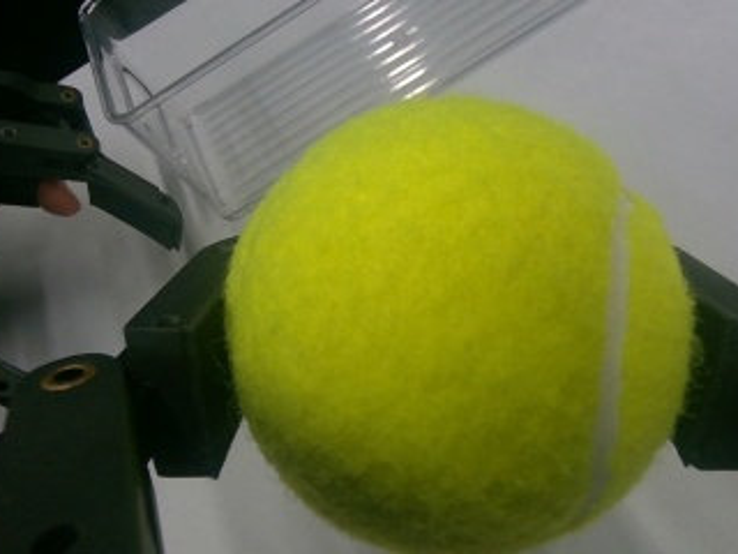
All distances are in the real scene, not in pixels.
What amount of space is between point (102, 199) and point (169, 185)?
0.078 m

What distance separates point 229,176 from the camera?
0.866 ft

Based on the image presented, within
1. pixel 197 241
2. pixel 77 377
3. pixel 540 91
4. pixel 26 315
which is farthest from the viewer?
pixel 26 315

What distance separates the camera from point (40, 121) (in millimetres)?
202

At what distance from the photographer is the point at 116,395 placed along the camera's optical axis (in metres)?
0.069

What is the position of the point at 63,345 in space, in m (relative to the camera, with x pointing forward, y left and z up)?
(0.255, 0.151, -0.034)

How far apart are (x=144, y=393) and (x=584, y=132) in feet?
0.641

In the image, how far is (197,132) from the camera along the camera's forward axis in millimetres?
289

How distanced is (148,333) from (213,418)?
0.056ft

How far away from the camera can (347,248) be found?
0.061 meters

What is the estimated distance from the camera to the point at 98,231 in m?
0.286

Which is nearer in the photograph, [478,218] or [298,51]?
[478,218]

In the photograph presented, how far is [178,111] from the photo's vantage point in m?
0.297

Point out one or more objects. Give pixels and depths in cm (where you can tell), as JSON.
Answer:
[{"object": "yellow tennis ball", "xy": [453, 322], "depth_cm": 5.7}, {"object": "clear plastic tray", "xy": [312, 79]}]

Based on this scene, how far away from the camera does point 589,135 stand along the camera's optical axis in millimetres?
204

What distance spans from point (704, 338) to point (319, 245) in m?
0.060

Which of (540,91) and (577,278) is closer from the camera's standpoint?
(577,278)

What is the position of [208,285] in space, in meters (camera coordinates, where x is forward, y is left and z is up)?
(0.086, 0.027, -0.001)
